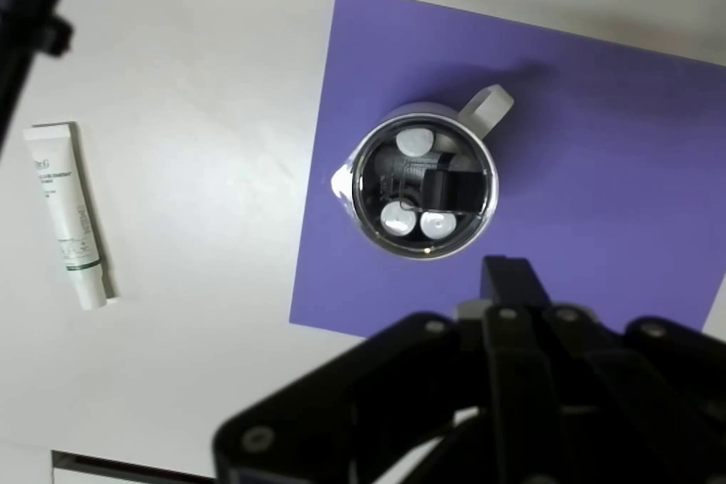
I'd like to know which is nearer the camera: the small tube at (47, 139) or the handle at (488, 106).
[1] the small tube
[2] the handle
2
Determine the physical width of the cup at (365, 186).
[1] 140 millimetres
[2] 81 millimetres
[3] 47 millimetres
2
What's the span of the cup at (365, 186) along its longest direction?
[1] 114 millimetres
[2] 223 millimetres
1
